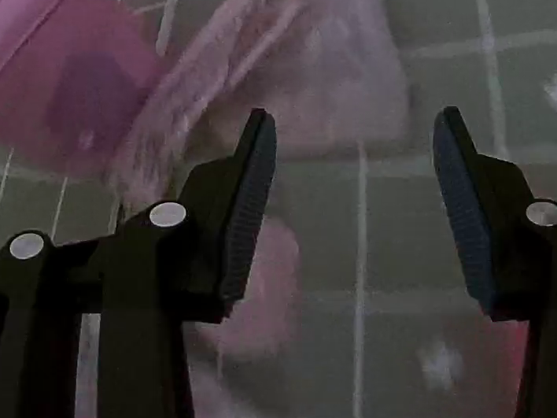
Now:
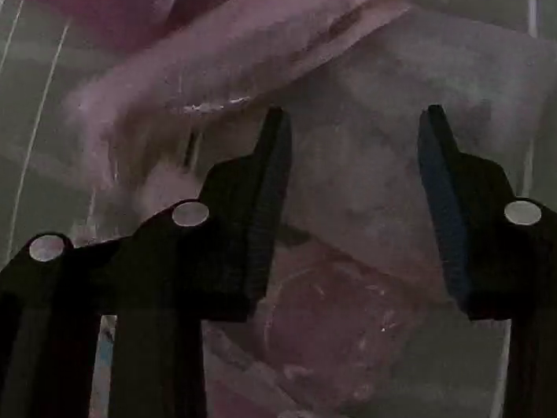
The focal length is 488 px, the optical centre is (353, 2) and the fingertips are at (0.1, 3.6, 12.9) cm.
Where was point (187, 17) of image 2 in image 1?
[105, 145]
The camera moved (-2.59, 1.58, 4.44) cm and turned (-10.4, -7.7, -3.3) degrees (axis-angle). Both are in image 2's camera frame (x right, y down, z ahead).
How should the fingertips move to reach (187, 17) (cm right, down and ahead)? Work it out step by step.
In image 1: (105, 145)
Lens distortion: too large to triangulate
Depth ≈ 14.2 cm
Right of the camera ≈ -5.0 cm
Down from the camera ≈ 0.5 cm
From the fingertips = (right, down, depth) - fingertips = (-5.0, 0.5, 14.2) - (0.1, 3.6, 12.9) = (-5.1, -3.1, 1.3) cm
Between the fingers? no
